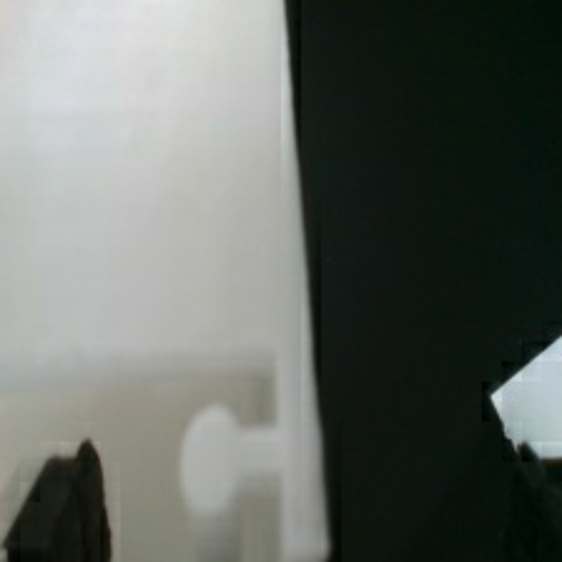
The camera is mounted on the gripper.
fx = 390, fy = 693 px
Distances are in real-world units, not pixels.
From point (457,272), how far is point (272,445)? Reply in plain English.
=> I'd say 4.7 in.
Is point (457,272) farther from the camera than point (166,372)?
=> yes
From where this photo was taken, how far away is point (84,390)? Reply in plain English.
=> Around 7.0 in.
